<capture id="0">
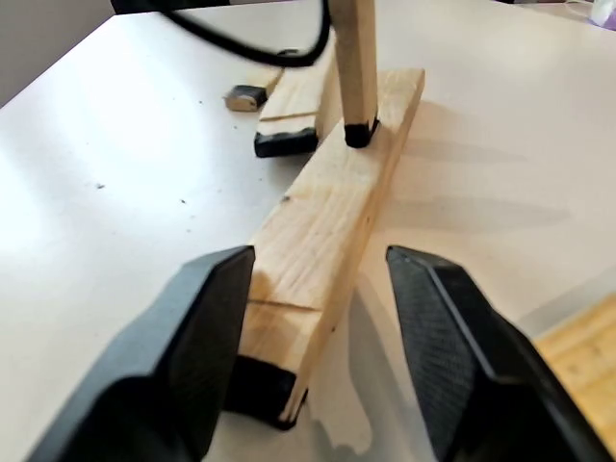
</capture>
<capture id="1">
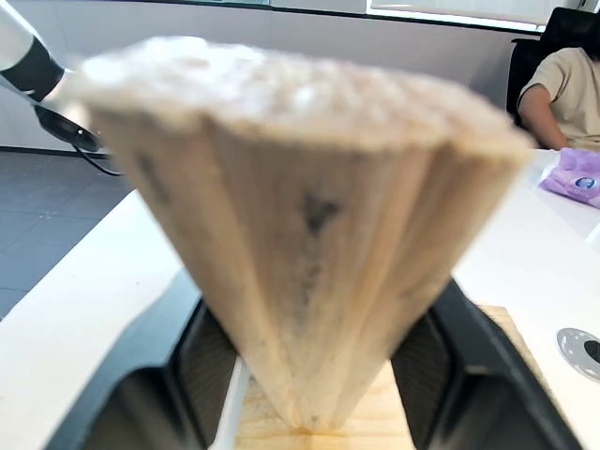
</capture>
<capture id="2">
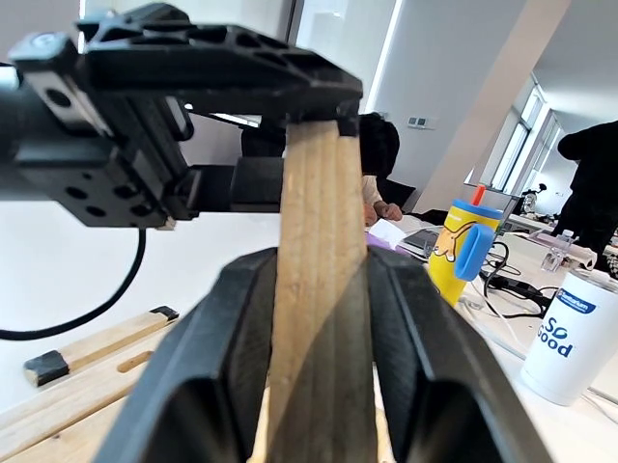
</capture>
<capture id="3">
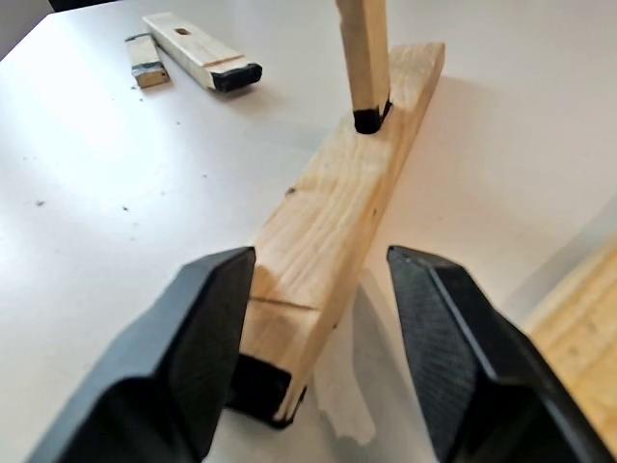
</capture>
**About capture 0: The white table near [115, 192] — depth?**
That's 6.9 inches.

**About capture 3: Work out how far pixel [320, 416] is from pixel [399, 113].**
Roughly 5.9 inches.

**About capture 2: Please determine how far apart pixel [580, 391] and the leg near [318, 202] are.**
Looks like 19.2 inches.

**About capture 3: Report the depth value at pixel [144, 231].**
Its depth is about 5.9 inches.

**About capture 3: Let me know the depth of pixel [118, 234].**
Somewhere near 5.9 inches.

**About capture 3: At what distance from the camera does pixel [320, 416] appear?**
Roughly 3.7 inches from the viewpoint.

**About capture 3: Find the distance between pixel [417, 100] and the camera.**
Approximately 6.6 inches.

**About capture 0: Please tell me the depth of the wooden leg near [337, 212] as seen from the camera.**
4.8 inches.

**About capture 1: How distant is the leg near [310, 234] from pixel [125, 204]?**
That's roughly 18.1 inches.

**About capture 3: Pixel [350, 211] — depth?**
Estimated at 4.7 inches.

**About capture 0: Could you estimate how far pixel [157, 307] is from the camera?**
The depth is 2.4 inches.

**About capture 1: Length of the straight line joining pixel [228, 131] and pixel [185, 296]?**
~1.6 inches

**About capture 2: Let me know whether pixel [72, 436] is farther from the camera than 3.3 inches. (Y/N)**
Y.

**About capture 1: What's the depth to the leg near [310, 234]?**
About 2.0 inches from the camera.

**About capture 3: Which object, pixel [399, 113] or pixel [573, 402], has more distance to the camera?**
My answer is pixel [399, 113].

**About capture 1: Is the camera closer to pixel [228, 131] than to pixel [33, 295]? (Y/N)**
Y.

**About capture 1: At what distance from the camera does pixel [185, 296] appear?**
Pixel [185, 296] sits about 2.5 inches away.

